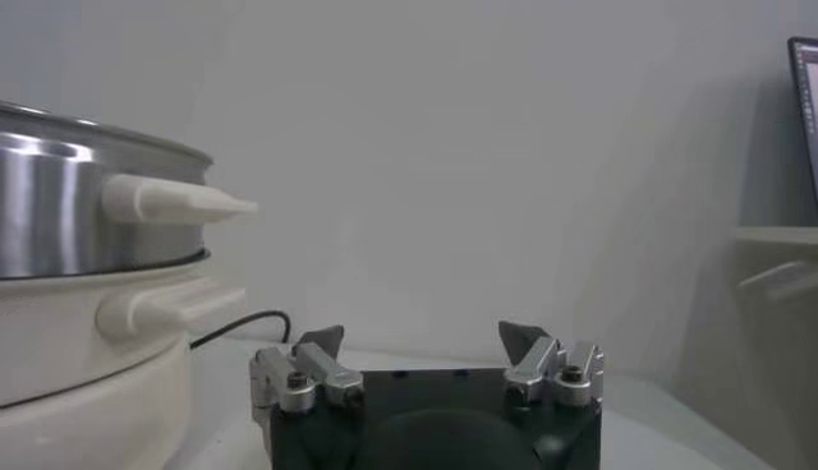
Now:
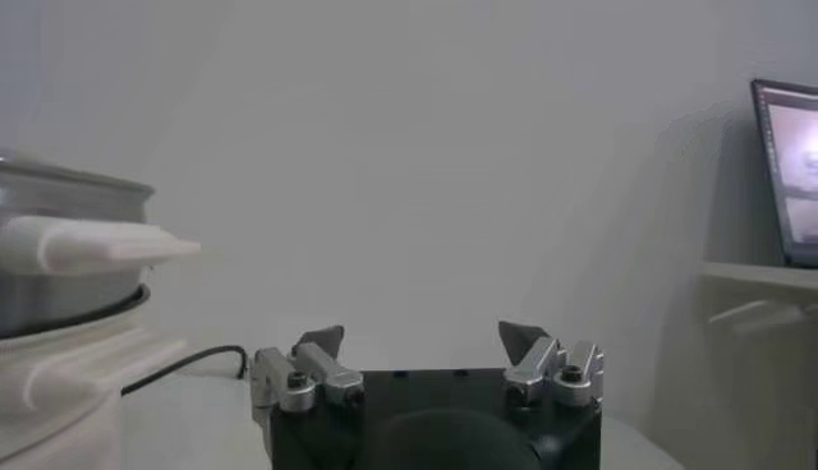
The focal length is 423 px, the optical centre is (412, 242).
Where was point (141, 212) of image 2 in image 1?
[202, 179]
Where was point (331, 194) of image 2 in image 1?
[363, 169]
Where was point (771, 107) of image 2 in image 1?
[809, 66]
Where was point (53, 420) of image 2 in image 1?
[145, 348]
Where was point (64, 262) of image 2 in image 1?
[153, 211]
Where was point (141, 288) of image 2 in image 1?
[202, 249]
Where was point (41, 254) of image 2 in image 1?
[137, 203]
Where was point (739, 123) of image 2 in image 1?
[774, 83]
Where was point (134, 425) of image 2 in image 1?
[196, 379]
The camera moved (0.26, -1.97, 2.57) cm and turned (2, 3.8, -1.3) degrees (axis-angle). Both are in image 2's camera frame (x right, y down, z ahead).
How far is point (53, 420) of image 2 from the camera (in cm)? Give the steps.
Same point in image 1: (145, 348)
Lens distortion: small
Corrected for the turn = (145, 348) rotated by (-2, -3.8, 1.3) degrees = (98, 362)
Parallax in y = 362 - 420 = -58 px
Pixels from centre = 362 - 242 = 120 px
Depth = (focal length * move down - pixels from centre * move ahead) / parallax = (423 * (-1.97) - 120 * 2.57) / (-58) = (-833.31 - 308.4) / (-58) = -1141.71 / (-58) = 19.7 cm
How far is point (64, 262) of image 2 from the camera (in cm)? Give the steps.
Same point in image 1: (153, 211)
Lens distortion: small
Corrected for the turn = (153, 211) rotated by (-2, -3.8, 1.3) degrees = (114, 218)
Parallax in x = 114 - 64 = 50 px
Pixels from centre = 114 - 412 = -298 px
Depth = (focal length * move right - pixels from centre * move ahead) / parallax = (423 * 0.26 - (-298) * 2.57) / 50 = (109.98 - (-765.86)) / 50 = 875.84 / 50 = 17.5 cm
